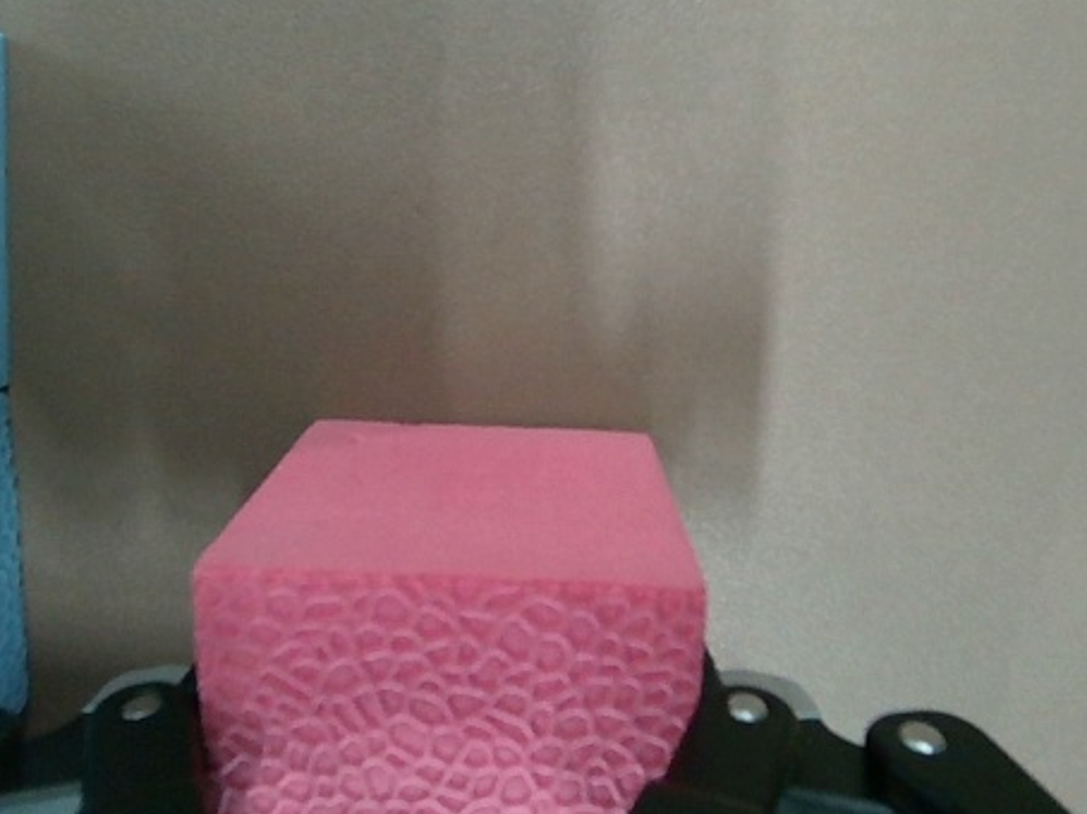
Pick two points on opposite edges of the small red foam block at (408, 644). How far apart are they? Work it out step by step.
Real size ≈ 5.9 cm
Edges: (197, 644), (702, 644)
Size in pixels = 702 - 197 = 505 px
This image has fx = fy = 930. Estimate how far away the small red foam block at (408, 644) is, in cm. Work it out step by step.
Depth = focal length · real size / size in pixels = 930 · 5.9 / 505 = 10.9 cm
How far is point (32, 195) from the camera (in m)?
0.16
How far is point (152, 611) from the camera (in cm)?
16.9
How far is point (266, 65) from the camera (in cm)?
15.4
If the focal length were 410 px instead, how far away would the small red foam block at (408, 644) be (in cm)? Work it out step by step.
Depth = focal length · real size / size in pixels = 410 · 5.9 / 505 = 4.8 cm
